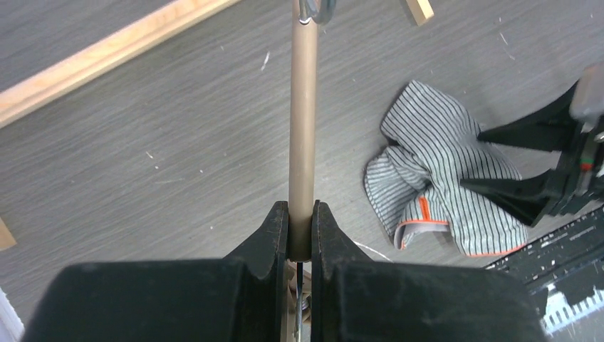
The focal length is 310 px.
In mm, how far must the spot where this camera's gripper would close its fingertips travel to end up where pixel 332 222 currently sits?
41

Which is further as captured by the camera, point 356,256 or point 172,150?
point 172,150

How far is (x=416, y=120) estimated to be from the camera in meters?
0.375

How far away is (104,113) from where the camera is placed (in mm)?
377

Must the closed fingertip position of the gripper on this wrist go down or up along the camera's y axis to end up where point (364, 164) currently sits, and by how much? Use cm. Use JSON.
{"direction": "up", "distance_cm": 2.8}

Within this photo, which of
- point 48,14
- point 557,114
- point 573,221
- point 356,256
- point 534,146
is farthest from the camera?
point 573,221

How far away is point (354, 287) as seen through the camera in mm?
32

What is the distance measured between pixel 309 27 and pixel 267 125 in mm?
280

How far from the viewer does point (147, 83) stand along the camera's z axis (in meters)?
0.378

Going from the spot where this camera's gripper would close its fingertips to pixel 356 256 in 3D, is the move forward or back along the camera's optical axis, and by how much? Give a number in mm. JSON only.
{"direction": "back", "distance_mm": 67}

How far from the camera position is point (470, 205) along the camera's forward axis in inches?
14.46

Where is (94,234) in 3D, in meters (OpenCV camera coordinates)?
(-0.262, 0.077, 0.386)

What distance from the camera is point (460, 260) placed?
0.414m

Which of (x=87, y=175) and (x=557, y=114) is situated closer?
(x=557, y=114)

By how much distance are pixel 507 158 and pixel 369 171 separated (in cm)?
17.5

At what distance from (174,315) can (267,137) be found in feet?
1.199

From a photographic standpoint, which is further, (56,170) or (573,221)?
(573,221)

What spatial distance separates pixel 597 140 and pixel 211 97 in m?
0.377

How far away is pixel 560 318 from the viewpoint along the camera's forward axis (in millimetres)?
425

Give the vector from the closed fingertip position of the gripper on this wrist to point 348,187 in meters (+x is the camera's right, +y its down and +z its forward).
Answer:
(0.063, 0.001, 0.251)

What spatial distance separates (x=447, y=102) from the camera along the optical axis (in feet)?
1.238

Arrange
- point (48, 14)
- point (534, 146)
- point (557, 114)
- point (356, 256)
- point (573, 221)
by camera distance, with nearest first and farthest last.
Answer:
point (356, 256) < point (557, 114) < point (534, 146) < point (48, 14) < point (573, 221)

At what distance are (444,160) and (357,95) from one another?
0.132 meters

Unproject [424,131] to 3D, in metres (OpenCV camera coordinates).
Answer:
(0.145, -0.049, 0.362)

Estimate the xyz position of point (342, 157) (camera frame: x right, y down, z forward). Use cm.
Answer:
(5.3, -1.9, 39.7)

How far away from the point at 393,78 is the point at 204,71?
0.239 metres

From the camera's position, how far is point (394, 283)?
3.2 centimetres
